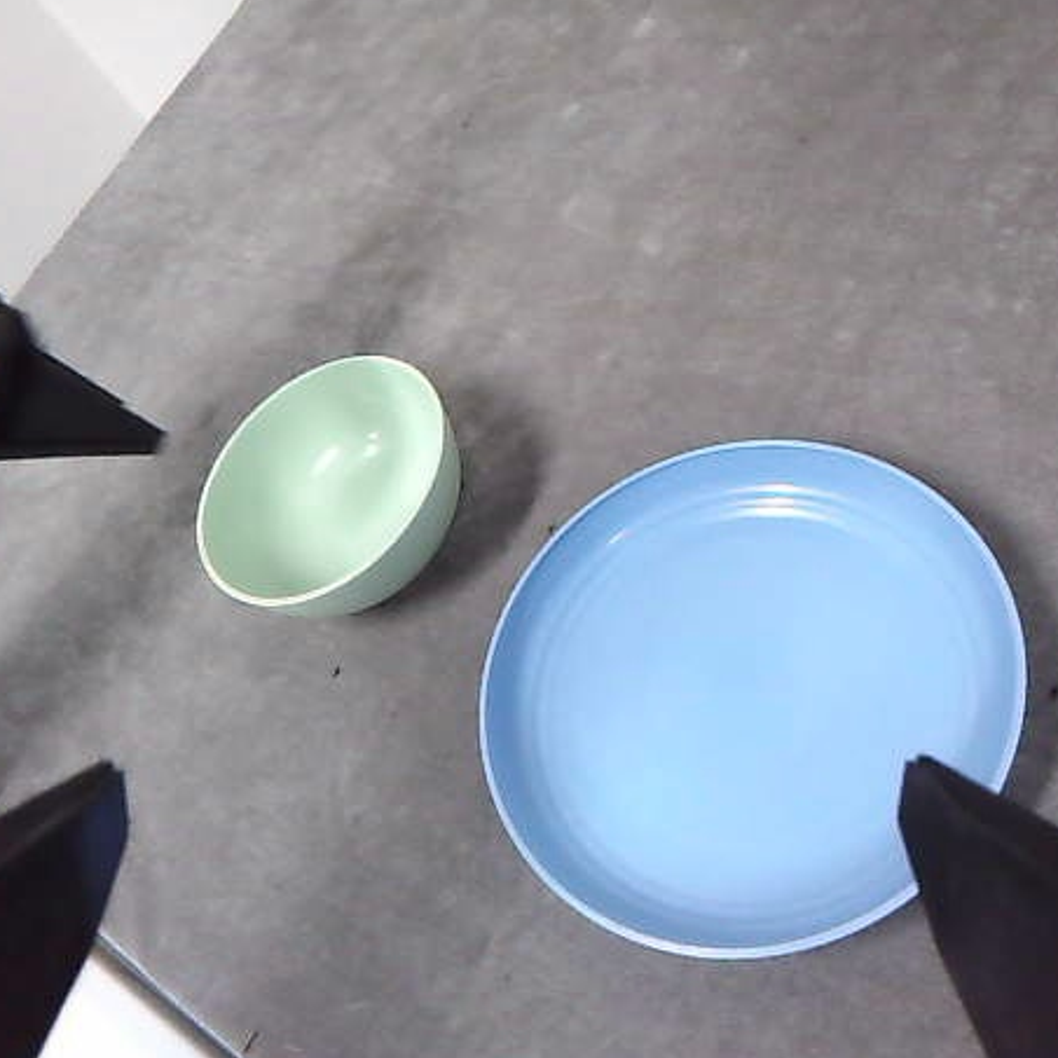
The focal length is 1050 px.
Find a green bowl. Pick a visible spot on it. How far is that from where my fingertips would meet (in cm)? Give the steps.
Where the fingertips would meet: pixel (520, 793), depth ≈ 12.3 cm
Green bowl: pixel (326, 488), depth ≈ 55.8 cm
Forward = object depth - fingertip depth = 55.8 - 12.3 = 43.5 cm
Right of the fingertips ≈ -10.0 cm
Down from the fingertips ≈ -5.7 cm
Straight-line distance = √(forward² + right² + down²) = √(43.5² + (-10.0)² + (-5.7)²) = 45.0 cm
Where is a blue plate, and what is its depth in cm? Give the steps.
Pixel: (757, 691)
Edge pixels: (577, 908), (922, 482)
Size in pixels = √((922 - 577)² + (908 - 482)²) = 548 px
Real size ≈ 19.5 cm
Depth = focal length × real size / size in pixels = 1050 × 19.5 / 548 = 37.4 cm
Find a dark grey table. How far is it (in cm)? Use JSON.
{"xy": [731, 237], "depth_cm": 51.9}
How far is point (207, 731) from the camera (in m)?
0.510
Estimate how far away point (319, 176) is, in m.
0.706
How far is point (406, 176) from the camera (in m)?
0.664
